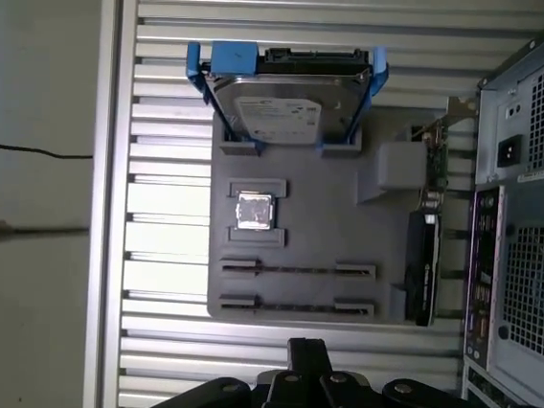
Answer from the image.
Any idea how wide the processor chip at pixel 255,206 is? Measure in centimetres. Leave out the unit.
3.4
